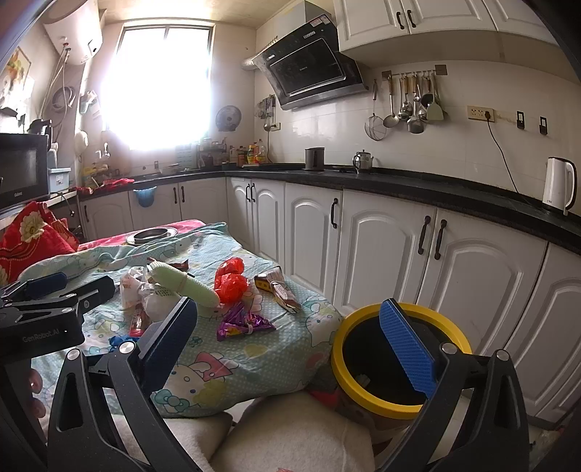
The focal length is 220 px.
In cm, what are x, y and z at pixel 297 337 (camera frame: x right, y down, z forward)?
(1.4, 14.5, 30.3)

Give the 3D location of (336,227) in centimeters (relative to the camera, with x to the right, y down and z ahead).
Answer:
(20.4, -4.7, 94.1)

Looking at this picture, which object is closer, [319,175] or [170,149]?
[319,175]

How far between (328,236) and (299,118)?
1.284m

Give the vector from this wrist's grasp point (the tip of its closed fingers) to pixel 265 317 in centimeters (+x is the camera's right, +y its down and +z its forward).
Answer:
(-3.7, 9.0, 21.1)

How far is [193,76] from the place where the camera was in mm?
1791

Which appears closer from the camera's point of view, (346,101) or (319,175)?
(319,175)

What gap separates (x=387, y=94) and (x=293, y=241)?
1.086 metres

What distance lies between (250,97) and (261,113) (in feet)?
1.035

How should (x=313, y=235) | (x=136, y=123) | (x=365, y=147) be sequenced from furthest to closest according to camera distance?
(x=136, y=123) > (x=365, y=147) > (x=313, y=235)

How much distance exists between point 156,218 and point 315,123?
1.459 metres

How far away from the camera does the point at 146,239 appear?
2.034 feet

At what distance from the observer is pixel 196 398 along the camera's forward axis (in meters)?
0.199

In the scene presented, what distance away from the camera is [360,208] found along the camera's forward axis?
2.682 ft

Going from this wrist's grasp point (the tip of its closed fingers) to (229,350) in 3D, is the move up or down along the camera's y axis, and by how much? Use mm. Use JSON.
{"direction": "down", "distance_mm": 116}

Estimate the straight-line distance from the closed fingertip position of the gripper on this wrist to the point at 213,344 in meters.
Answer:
0.217

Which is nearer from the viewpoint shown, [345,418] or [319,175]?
[345,418]

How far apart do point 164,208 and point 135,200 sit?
24.4 cm

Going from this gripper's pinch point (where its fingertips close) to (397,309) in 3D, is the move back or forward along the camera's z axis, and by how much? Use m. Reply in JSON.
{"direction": "back", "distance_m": 0.034}

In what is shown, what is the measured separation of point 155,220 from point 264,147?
4.014ft

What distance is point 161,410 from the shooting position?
0.552ft

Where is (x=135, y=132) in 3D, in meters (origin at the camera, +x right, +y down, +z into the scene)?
(-1.503, -1.047, 1.632)

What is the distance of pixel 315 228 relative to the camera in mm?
1050

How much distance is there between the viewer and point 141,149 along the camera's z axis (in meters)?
1.713

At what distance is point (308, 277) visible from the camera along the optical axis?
1.175m

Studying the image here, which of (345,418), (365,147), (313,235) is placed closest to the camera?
(345,418)

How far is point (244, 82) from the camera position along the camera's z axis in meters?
2.106
